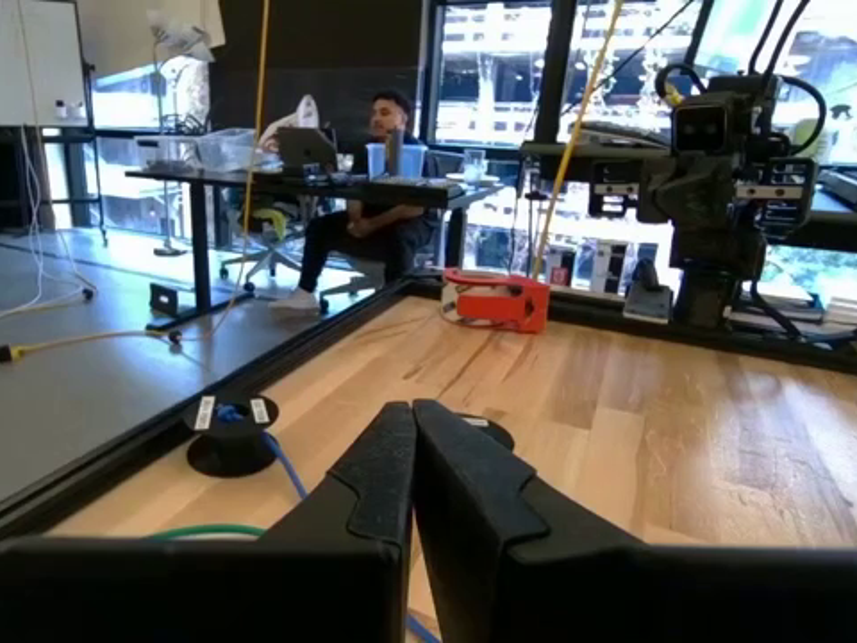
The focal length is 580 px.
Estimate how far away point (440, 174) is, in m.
2.698
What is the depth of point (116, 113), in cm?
452.6
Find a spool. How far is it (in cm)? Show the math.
Pixel: (229, 452)
Edge pixels: (231, 395), (231, 477)
Apparent span = 477 − 395 = 82 px
Actual span ≈ 6.2 cm
Distance from the camera = focal length × actual span / apparent span = 580 × 6.2 / 82 = 43.9 cm
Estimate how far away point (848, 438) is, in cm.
48.5
